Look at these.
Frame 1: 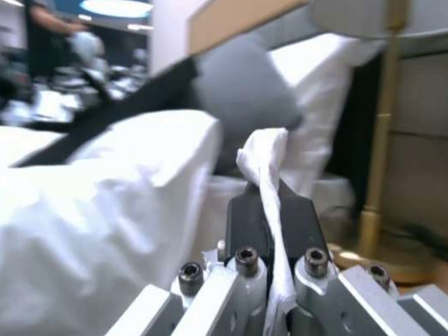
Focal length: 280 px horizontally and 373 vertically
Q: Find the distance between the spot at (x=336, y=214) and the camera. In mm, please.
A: approx. 603 mm
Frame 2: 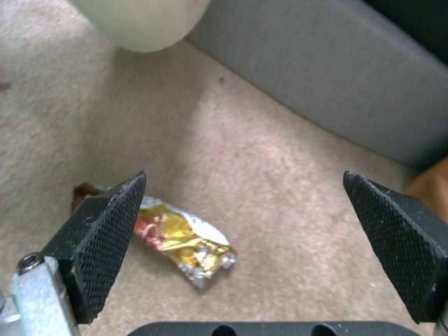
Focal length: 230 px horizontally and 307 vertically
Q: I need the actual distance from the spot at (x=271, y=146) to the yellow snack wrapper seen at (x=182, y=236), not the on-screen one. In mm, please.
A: approx. 237 mm
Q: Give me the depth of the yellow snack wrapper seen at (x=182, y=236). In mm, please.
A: approx. 294 mm
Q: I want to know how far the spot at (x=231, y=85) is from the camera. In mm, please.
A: approx. 483 mm
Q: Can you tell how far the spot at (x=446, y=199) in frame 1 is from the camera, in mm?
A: approx. 493 mm
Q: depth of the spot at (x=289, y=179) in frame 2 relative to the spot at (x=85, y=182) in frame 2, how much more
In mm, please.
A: approx. 135 mm
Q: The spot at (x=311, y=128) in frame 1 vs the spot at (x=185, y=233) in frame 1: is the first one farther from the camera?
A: yep
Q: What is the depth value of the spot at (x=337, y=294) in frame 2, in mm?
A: approx. 369 mm
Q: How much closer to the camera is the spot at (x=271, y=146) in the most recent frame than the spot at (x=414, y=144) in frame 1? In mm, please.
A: 98 mm
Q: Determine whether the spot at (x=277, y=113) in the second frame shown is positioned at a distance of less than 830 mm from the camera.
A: yep
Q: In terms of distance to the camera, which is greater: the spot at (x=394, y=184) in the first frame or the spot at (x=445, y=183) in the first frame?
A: the spot at (x=394, y=184) in the first frame
